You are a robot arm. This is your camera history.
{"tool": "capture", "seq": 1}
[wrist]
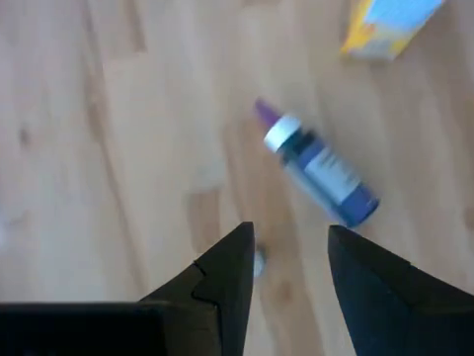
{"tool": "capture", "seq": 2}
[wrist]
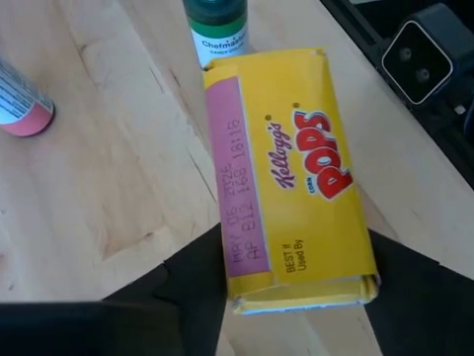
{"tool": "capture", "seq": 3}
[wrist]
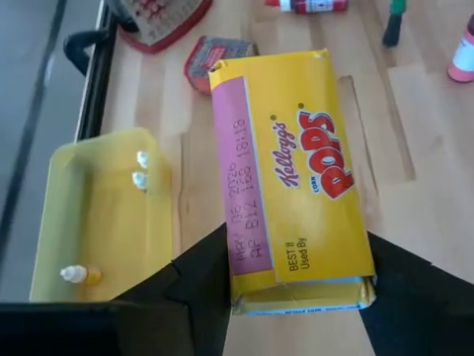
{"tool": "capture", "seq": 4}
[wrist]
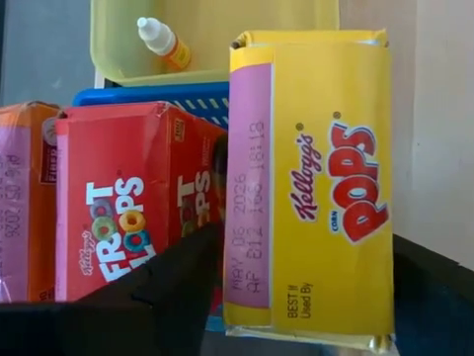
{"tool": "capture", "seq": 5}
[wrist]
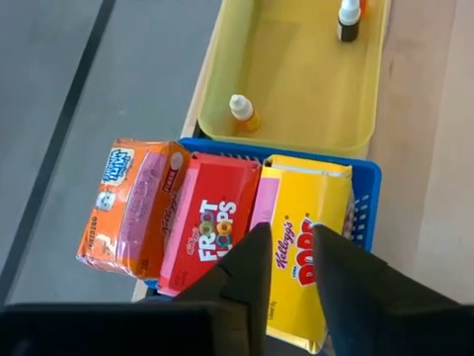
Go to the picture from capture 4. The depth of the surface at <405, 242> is 3.3 inches.
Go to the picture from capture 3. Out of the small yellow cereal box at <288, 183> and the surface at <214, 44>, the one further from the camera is the surface at <214, 44>.
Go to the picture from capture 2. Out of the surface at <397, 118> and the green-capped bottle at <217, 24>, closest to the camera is the green-capped bottle at <217, 24>.
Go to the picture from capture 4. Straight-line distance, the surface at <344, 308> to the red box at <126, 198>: 2.5 inches.
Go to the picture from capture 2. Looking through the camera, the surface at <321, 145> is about 3.5 inches away.
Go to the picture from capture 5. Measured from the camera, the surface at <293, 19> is 12.4 inches away.
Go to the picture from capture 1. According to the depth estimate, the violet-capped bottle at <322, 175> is 8.9 inches from the camera.
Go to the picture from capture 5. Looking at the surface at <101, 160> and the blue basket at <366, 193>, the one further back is the surface at <101, 160>.
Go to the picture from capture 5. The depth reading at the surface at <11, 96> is 64.2 inches.
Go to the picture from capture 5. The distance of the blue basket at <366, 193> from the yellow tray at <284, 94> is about 5.3 inches.
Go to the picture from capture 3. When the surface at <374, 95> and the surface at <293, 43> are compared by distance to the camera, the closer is the surface at <374, 95>.
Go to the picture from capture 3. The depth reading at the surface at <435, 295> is 2.3 inches.
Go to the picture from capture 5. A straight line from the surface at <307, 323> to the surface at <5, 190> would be 68.5 inches long.
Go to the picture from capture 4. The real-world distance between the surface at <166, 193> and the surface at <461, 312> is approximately 3.0 inches.
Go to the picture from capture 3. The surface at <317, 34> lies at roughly 17.6 inches from the camera.
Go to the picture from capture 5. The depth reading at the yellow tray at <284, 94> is 11.9 inches.
